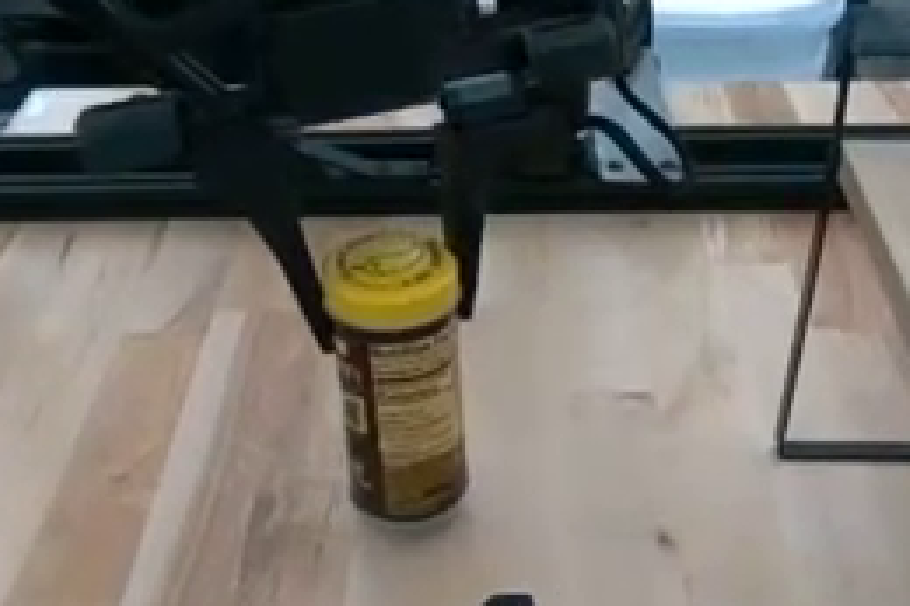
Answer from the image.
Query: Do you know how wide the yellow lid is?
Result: 47 mm
